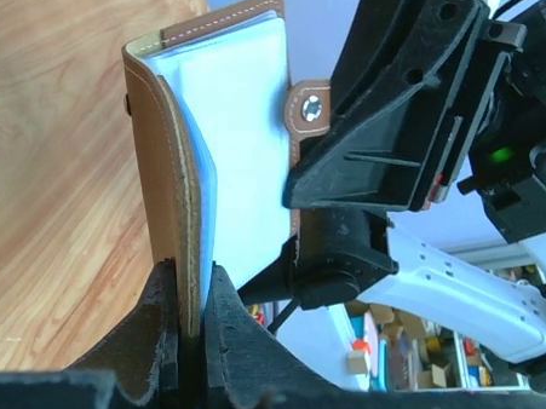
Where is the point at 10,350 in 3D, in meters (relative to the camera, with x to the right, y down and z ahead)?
(-0.133, 0.074, 0.247)

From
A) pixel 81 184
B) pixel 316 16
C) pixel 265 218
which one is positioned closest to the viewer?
pixel 265 218

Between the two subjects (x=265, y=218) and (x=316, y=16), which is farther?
(x=316, y=16)

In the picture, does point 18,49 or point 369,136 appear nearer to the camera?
point 369,136

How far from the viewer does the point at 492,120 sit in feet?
1.076

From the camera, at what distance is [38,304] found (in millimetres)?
271

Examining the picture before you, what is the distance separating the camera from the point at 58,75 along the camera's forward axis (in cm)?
32.9

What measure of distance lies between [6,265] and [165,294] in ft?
0.611

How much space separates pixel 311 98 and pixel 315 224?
242mm

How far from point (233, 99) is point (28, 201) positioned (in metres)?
0.168

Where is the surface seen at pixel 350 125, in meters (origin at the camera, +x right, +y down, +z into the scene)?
(0.032, -0.034, 0.233)

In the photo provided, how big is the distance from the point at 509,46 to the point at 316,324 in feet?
1.837

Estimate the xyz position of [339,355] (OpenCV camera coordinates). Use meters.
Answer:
(0.101, 0.237, 0.838)

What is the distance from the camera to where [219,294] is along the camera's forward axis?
0.373 feet

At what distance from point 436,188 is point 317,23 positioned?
454 millimetres

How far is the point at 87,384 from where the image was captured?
0.032m

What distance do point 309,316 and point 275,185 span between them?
0.543 m

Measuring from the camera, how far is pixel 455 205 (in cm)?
77.1

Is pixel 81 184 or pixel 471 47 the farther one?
pixel 81 184

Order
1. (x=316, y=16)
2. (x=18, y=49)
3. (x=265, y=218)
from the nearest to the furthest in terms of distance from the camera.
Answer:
1. (x=265, y=218)
2. (x=18, y=49)
3. (x=316, y=16)

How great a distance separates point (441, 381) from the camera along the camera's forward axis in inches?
171.58

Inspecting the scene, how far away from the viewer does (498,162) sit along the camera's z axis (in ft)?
1.151

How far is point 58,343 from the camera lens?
0.280 m
